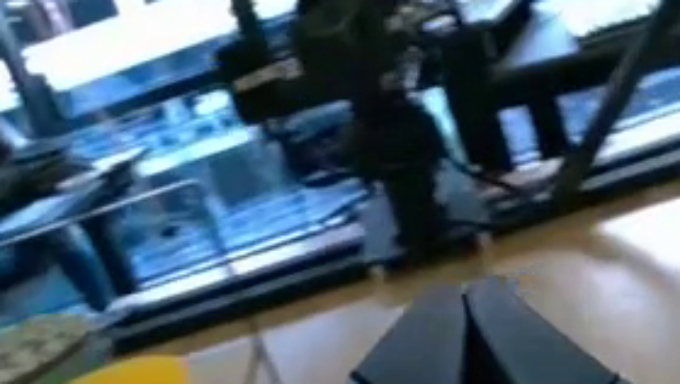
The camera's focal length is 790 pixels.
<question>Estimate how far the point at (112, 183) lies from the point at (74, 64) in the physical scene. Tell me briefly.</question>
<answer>The distance separating the point at (74, 64) and the point at (112, 183) is roughly 1.17 m.</answer>
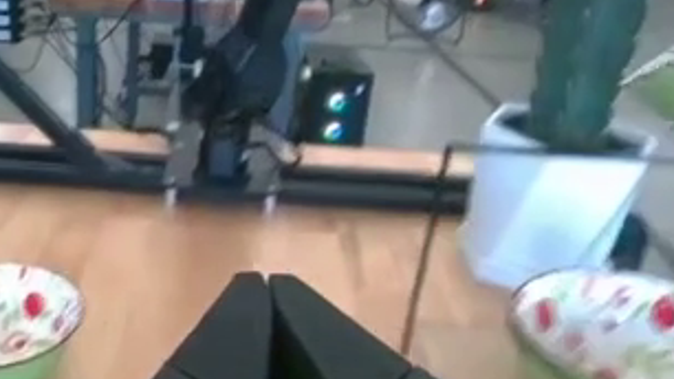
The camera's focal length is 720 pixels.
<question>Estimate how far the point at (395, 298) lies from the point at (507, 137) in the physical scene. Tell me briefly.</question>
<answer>The distance separating the point at (507, 137) and the point at (395, 298) is roughly 0.18 m.</answer>
